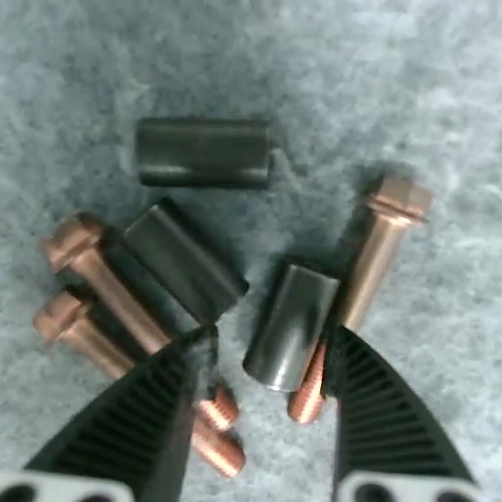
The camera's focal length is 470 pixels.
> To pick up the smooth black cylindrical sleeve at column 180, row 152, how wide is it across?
~17 mm
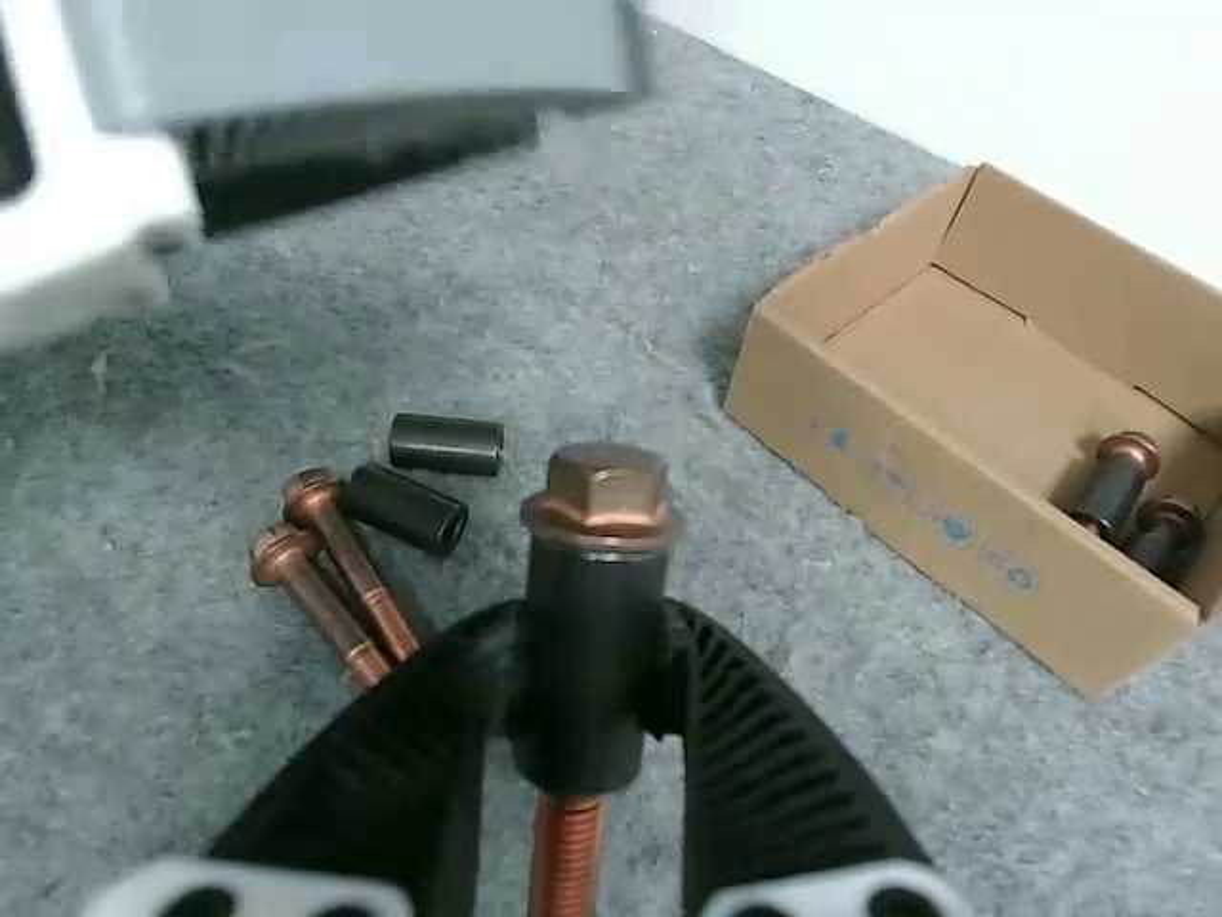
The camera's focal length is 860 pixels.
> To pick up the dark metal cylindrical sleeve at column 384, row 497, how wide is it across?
~17 mm
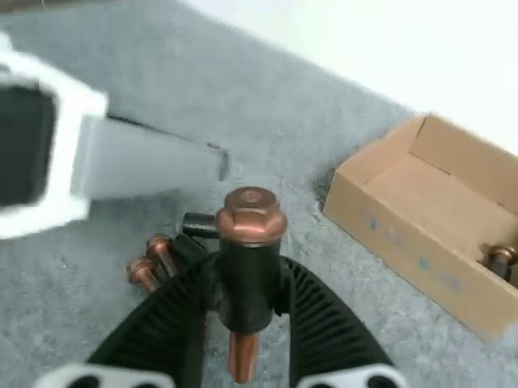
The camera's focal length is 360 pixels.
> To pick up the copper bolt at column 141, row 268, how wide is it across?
~16 mm
